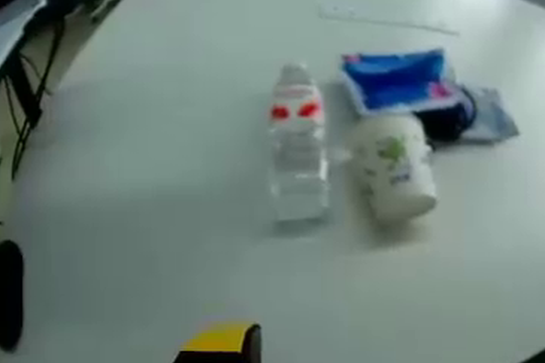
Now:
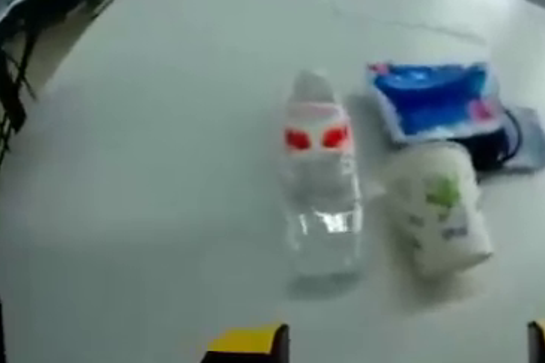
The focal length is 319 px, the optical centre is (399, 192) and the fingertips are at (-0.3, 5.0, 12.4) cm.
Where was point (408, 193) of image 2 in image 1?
[365, 152]
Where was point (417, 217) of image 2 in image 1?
[371, 170]
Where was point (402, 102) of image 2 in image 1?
[367, 84]
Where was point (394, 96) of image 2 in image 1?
[360, 79]
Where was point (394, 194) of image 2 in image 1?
[357, 156]
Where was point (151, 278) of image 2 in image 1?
[156, 227]
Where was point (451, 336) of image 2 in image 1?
[405, 271]
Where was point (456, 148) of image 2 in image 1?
[407, 116]
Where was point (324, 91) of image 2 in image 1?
[303, 77]
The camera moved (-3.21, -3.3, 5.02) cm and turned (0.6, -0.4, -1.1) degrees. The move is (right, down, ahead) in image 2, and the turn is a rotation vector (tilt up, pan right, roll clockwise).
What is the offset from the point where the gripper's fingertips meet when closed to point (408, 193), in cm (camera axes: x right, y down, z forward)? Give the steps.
Match in image 1: (365, 152)
Lens distortion: small
Corrected for the turn = (365, 152) rotated by (-0.6, 0.4, 1.1) degrees = (368, 155)
Shift in x = 368 - 408 = -40 px
Pixels from centre = 368 - 399 = -31 px
Depth = (focal length × move right - pixels from centre × move ahead) / shift = (319 × (-3.21) - (-31) × 5.02) / (-40) = (-1023.99 - (-155.62)) / (-40) = -868.37 / (-40) = 21.7 cm
Right of the camera = (x - centre x) × depth / focal length = (408 - 399) × 21.7 / 319 = 0.6 cm
Down from the camera = (y - centre y) × depth / focal length = (193 - 192) × 21.7 / 319 = 0.1 cm
Offset = (right, down, depth) - fingertips = (0.6, 0.1, 21.7) - (-0.3, 5.0, 12.4) = (0.9, -4.9, 9.3) cm
If I closed now, would that point be between the fingertips? no
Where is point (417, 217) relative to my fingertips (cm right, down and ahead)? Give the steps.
Match in image 1: (371, 170)
Lens distortion: small
Corrected for the turn = (371, 170) rotated by (-0.6, 0.4, 1.1) degrees = (374, 173)
Shift in y = 173 - 217 = -44 px
Pixels from centre = 173 - 192 = -19 px
Depth = (focal length × move down - pixels from centre × move ahead) / shift = (319 × (-3.3) - (-19) × 5.02) / (-44) = (-1052.7 - (-95.38)) / (-44) = -957.32 / (-44) = 21.8 cm
Right of the camera = (x - centre x) × depth / focal length = (417 - 399) × 21.8 / 319 = 1.2 cm
Down from the camera = (y - centre y) × depth / focal length = (217 - 192) × 21.8 / 319 = 1.7 cm
Offset = (right, down, depth) - fingertips = (1.2, 1.7, 21.8) - (-0.3, 5.0, 12.4) = (1.5, -3.3, 9.4) cm
If I closed now, would that point be between the fingertips? no
